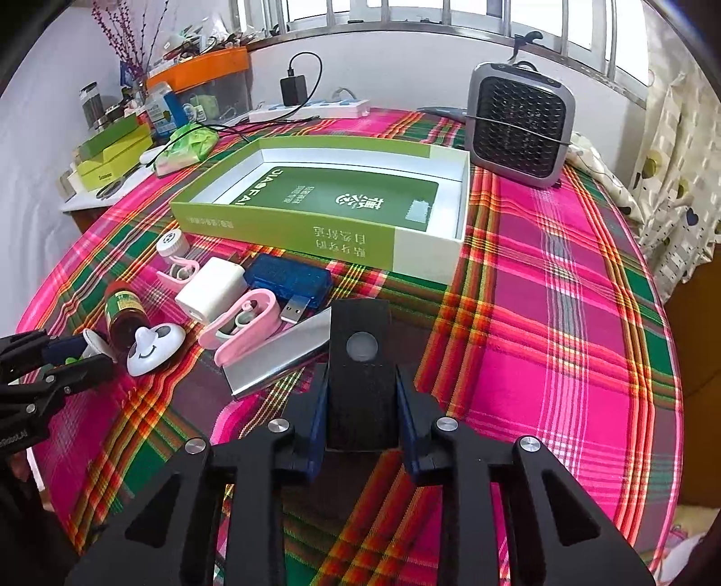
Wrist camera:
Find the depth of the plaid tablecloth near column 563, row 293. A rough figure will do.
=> about 15 cm
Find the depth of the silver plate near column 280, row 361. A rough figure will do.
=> about 13 cm
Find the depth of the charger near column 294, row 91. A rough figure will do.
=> about 42 cm
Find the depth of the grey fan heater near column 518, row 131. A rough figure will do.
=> about 20 cm
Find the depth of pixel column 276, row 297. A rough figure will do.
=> about 16 cm
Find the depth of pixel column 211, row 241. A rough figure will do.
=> about 21 cm
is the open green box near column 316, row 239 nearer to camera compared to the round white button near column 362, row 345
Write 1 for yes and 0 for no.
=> 0
